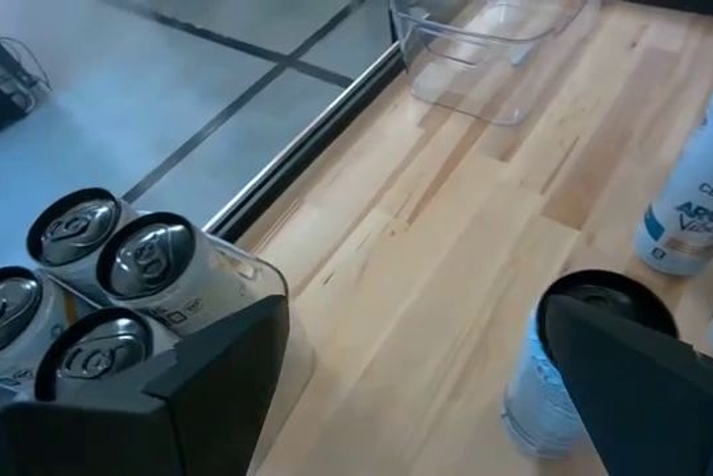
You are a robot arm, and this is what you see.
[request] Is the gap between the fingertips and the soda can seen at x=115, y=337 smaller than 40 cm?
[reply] yep
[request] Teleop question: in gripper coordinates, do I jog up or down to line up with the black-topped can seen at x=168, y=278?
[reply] down
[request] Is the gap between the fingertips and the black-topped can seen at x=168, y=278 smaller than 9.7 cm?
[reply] nope
